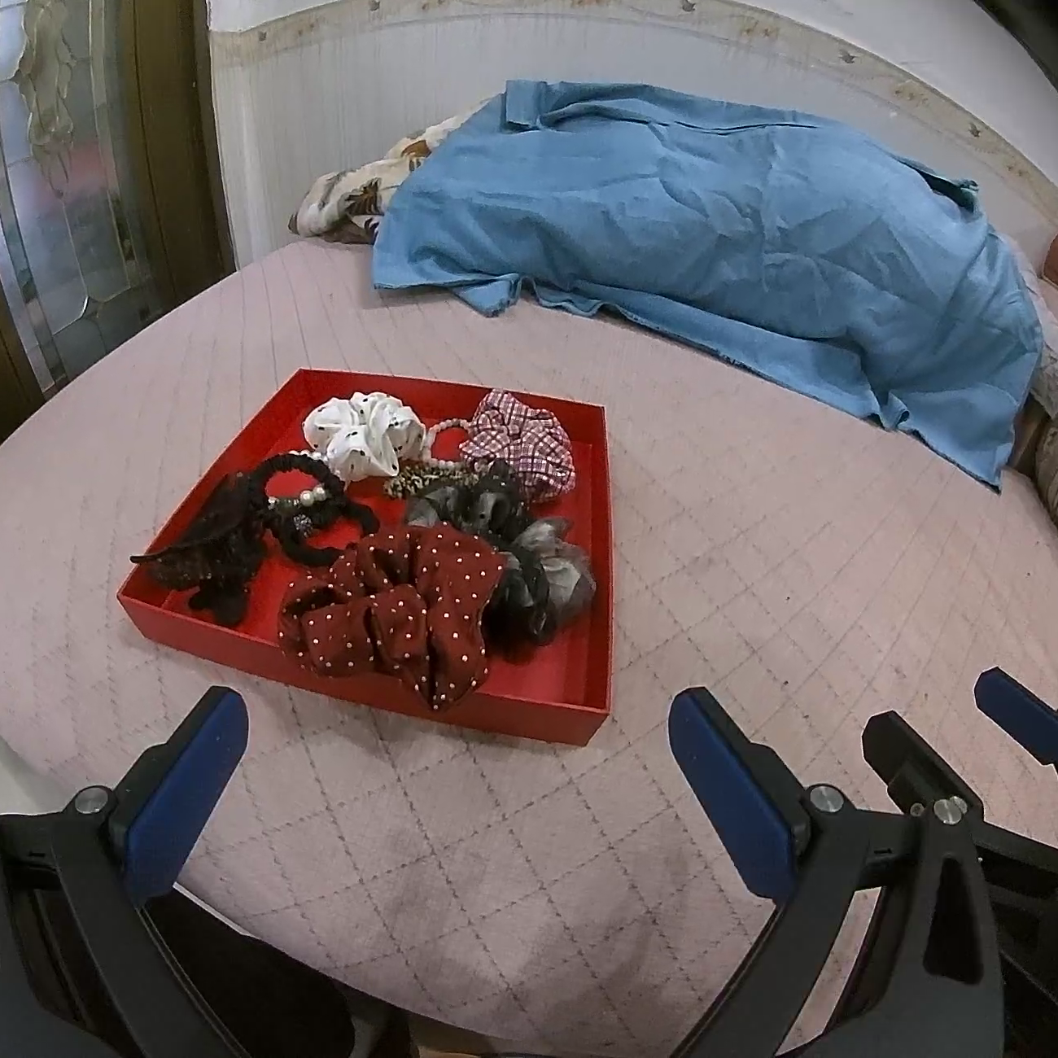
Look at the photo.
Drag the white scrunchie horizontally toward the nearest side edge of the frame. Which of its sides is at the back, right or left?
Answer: right
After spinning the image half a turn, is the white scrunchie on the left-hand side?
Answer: no
